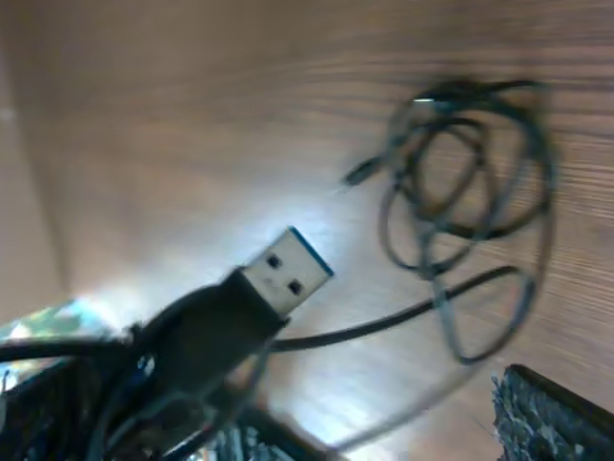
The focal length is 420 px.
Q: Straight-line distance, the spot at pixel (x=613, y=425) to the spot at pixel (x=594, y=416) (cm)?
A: 0.3 centimetres
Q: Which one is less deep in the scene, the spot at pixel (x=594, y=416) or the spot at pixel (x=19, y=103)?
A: The spot at pixel (x=594, y=416)
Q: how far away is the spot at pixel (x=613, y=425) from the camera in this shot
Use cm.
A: 6.6 centimetres
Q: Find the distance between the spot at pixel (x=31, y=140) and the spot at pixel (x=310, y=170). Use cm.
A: 71.7 centimetres
